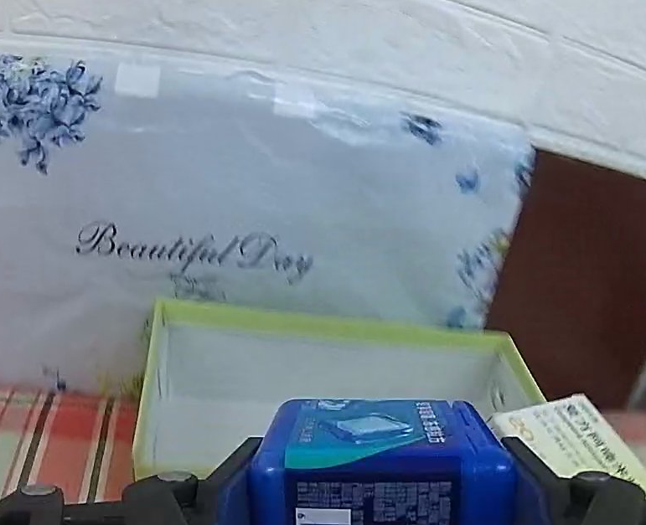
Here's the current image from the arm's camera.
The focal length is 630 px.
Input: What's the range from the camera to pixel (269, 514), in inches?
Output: Pixel (269, 514) lies at roughly 4.4 in from the camera.
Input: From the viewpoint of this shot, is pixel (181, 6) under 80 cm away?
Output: yes
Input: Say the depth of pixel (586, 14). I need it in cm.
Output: Measured from the camera, pixel (586, 14) is 42.7 cm away.
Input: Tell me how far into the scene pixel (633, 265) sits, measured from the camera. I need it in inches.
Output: Pixel (633, 265) sits 20.2 in from the camera.
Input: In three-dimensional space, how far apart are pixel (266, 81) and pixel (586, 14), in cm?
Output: The direct distance between pixel (266, 81) and pixel (586, 14) works out to 25.1 cm.
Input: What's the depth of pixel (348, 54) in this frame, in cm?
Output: The estimated depth of pixel (348, 54) from the camera is 41.8 cm.
